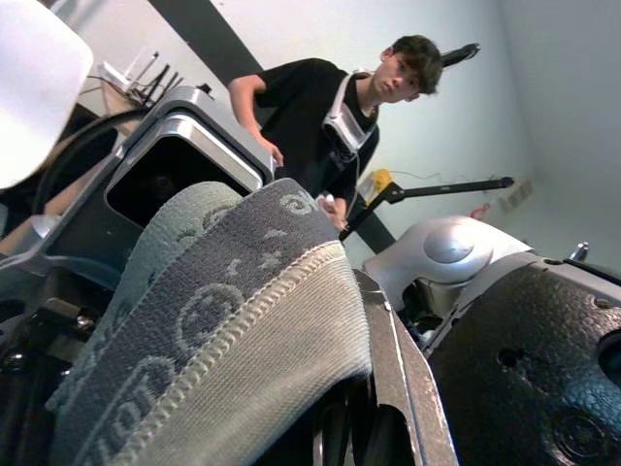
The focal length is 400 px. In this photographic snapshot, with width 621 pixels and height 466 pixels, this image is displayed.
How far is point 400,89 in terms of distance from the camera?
110.3cm

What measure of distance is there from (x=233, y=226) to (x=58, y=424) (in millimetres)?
50

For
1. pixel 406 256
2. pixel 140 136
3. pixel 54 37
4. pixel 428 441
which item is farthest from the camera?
pixel 54 37

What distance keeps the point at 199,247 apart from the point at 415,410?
4.7 centimetres

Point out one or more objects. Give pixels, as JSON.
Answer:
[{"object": "person", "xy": [303, 107]}]

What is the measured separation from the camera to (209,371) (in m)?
0.060

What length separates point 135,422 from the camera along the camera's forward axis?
6.0cm

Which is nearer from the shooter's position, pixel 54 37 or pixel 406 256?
pixel 406 256

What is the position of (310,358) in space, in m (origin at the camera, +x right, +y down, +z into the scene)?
(-0.001, 0.021, 0.062)

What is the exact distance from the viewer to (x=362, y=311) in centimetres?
7.0

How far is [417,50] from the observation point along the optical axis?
105.9 cm

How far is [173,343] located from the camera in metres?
0.064

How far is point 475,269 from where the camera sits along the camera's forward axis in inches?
11.39

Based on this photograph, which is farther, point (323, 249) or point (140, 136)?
point (140, 136)

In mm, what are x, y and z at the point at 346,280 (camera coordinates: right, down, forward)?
(6, 9, 71)

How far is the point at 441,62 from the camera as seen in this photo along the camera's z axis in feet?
3.507

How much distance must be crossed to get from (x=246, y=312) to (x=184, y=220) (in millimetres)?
29
